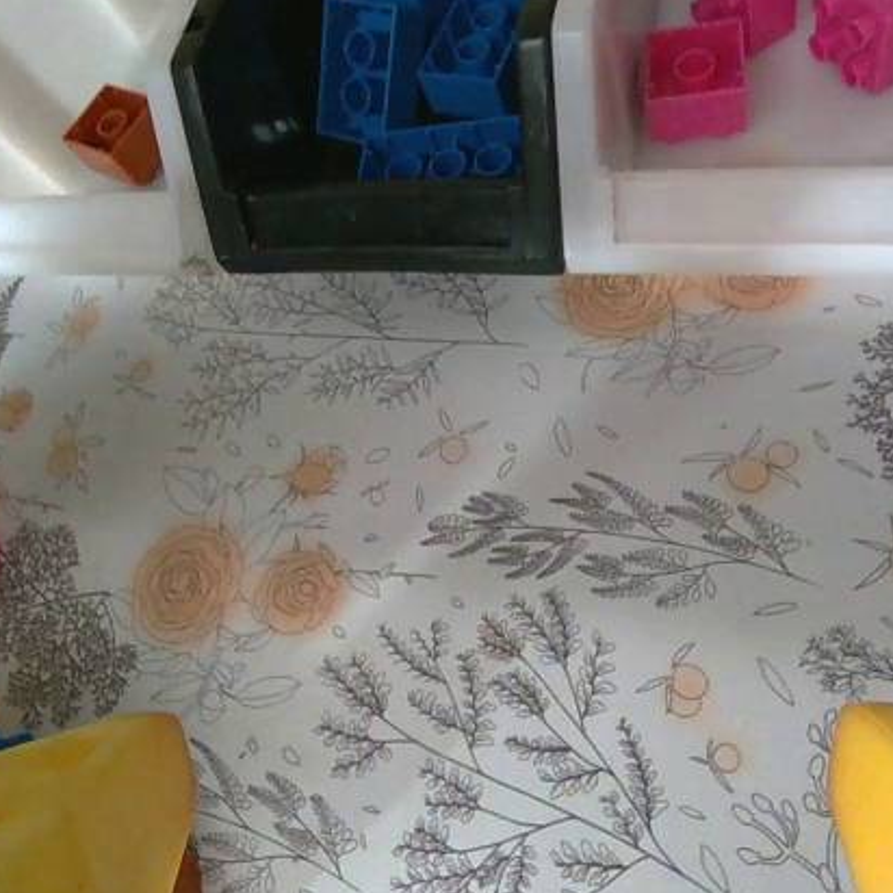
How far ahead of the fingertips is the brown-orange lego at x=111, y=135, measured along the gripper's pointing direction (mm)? approximately 290 millimeters
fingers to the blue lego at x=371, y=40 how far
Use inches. approximately 11 inches
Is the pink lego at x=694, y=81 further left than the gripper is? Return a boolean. false
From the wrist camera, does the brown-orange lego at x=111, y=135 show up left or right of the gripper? left
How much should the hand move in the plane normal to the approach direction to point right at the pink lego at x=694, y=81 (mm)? right 63 millimeters, then up 58 millimeters
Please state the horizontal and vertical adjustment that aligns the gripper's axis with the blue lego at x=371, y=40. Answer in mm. left 45 millimeters, then up 70 millimeters
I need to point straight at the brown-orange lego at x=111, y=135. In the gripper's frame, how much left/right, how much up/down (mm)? left 156 millimeters, then up 35 millimeters
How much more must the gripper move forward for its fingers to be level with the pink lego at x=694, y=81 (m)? approximately 0.22 meters
